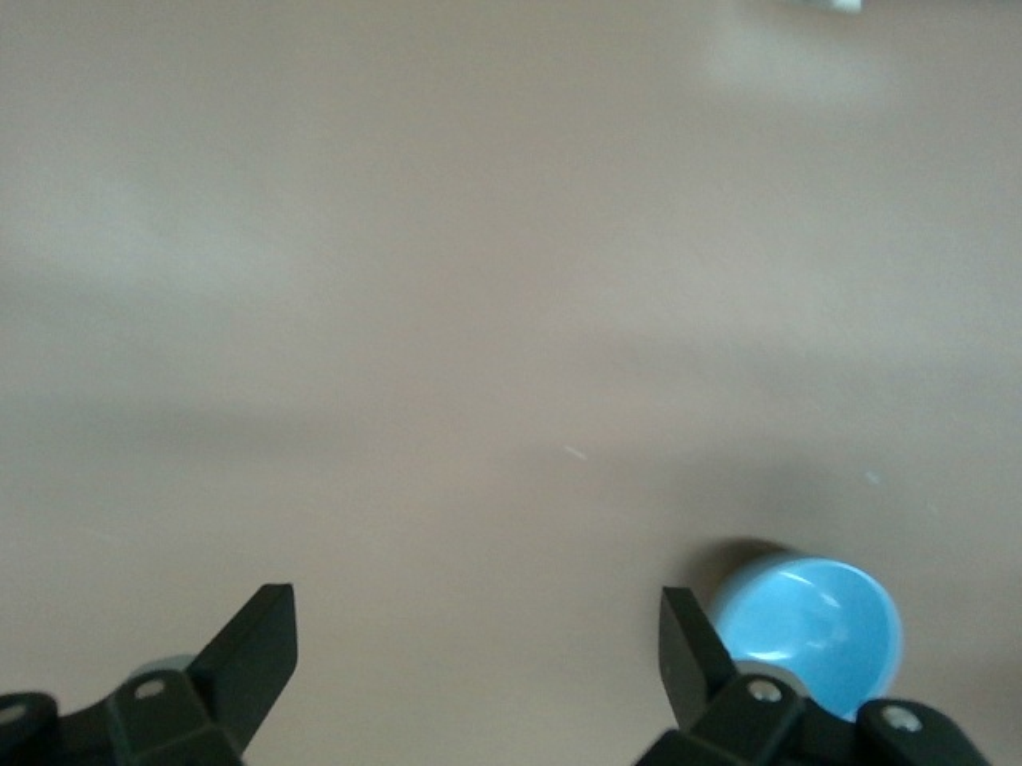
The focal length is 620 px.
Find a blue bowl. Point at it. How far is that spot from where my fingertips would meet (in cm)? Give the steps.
Where the fingertips would meet: at (477, 623), depth ~ 16.4 cm
Blue bowl: at (807, 615), depth ~ 46.2 cm
Forward = object depth - fingertip depth = 46.2 - 16.4 = 29.8 cm
Right of the fingertips ~ 22.9 cm
Down from the fingertips ~ 10.7 cm
Distance = sqrt(forward**2 + right**2 + down**2) = sqrt(29.8**2 + 22.9**2 + 10.7**2) = 39.1 cm
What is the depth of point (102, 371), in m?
0.410
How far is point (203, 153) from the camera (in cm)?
39.8
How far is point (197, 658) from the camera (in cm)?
11.7
